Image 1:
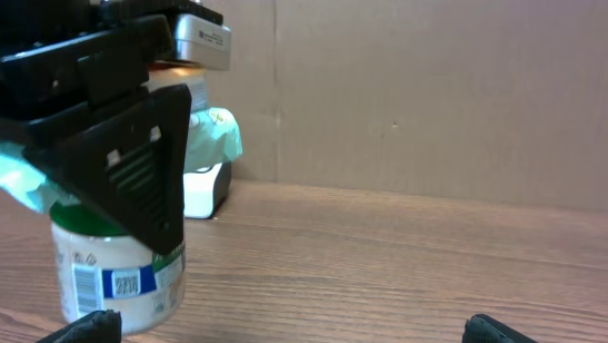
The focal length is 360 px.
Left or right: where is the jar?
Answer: left
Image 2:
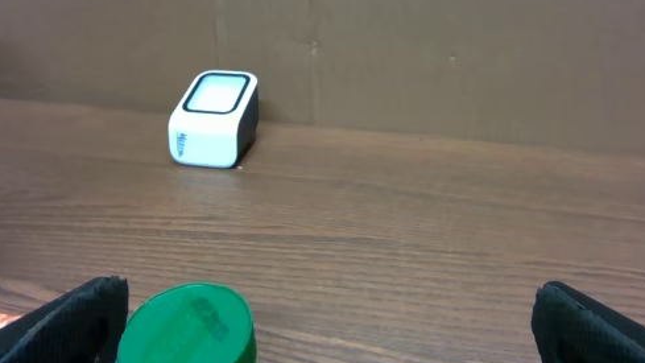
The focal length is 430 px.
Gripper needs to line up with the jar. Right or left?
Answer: left
